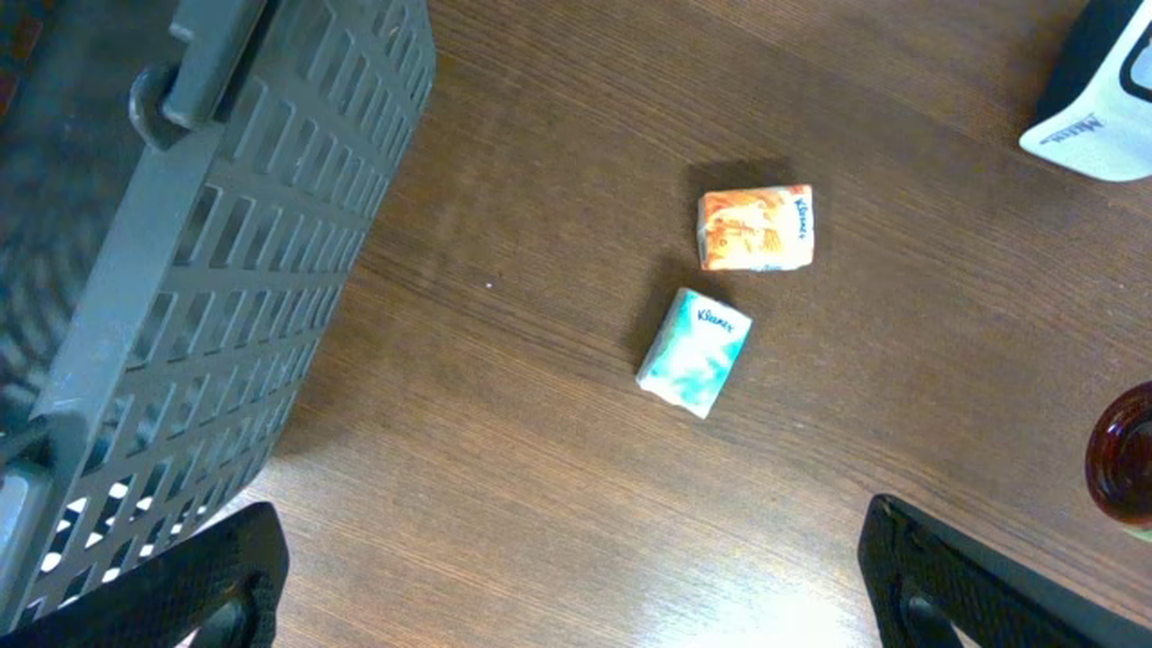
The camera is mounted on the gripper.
The teal pack: how wide? Measure in inches. Number only. 2.1
what is distance of the grey basket to the camera
Measure in inches. Number only. 8.4
